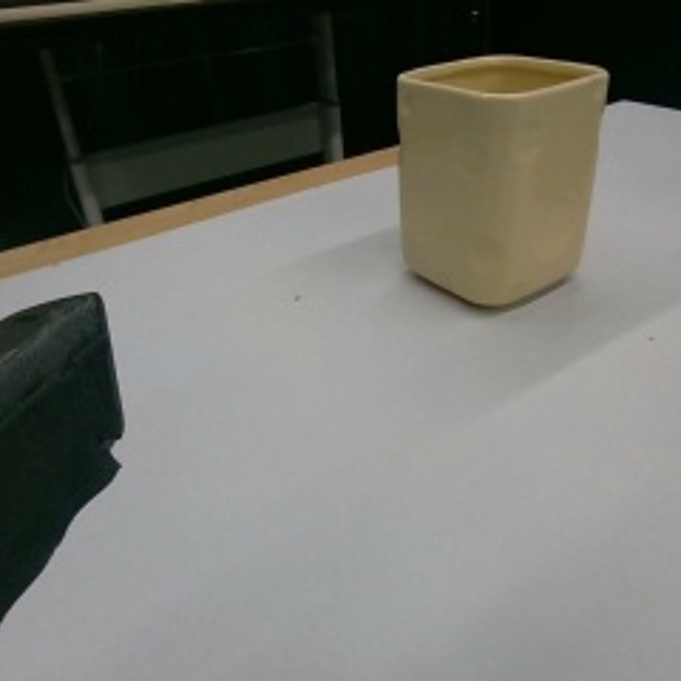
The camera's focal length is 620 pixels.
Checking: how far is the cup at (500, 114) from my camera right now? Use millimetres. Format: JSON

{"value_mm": 264}

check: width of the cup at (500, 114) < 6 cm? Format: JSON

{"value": false}

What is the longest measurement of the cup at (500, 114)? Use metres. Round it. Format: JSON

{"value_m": 0.14}

